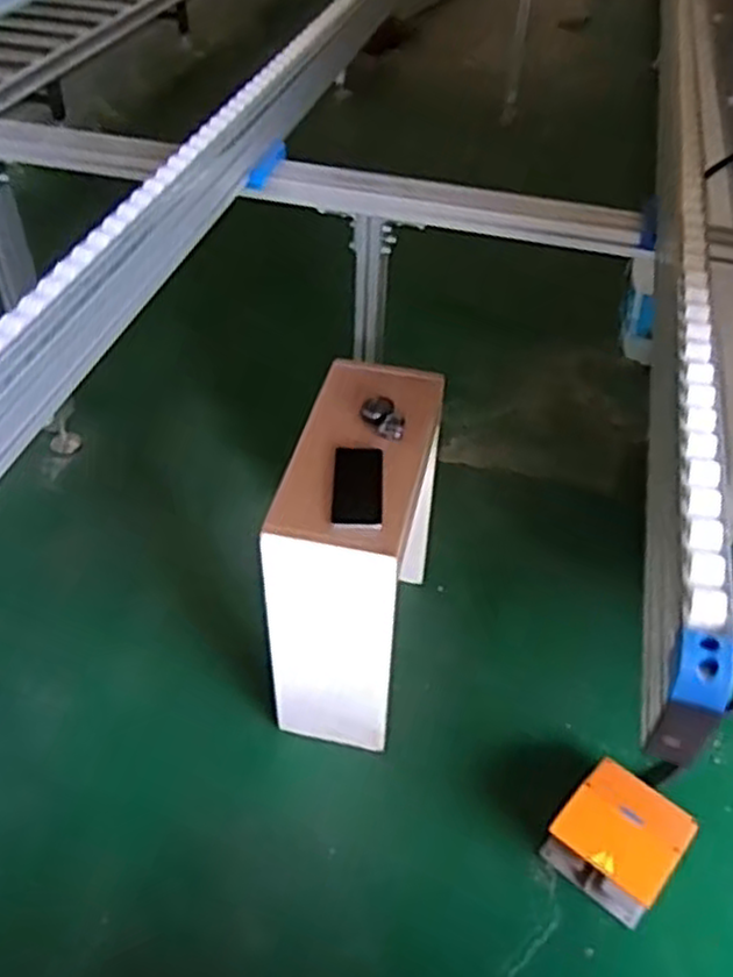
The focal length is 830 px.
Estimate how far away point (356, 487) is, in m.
1.24
